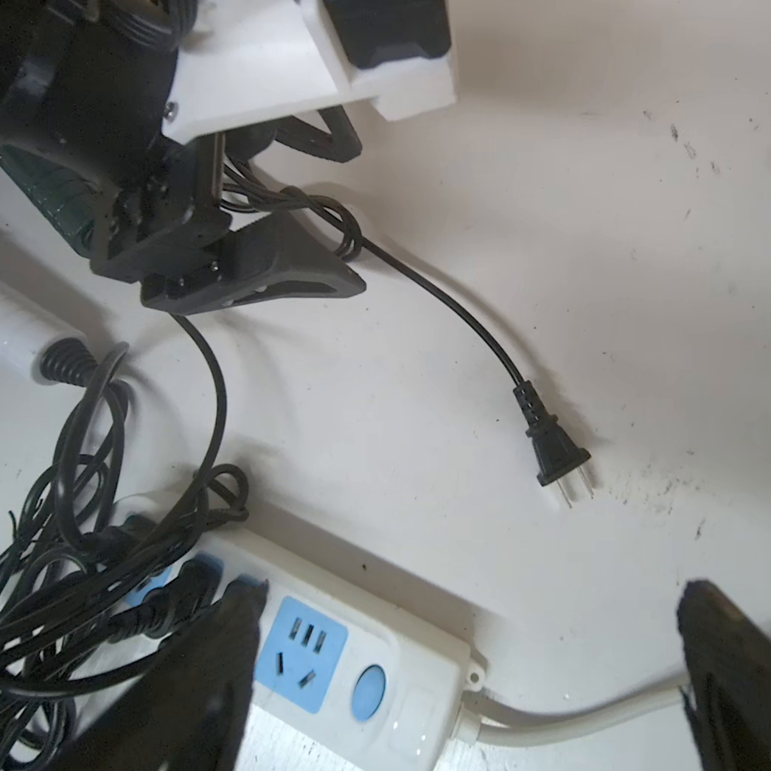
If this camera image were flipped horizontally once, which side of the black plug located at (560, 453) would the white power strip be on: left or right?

Right

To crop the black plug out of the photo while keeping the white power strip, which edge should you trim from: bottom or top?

Top

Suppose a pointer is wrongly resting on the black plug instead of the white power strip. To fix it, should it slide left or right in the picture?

Left

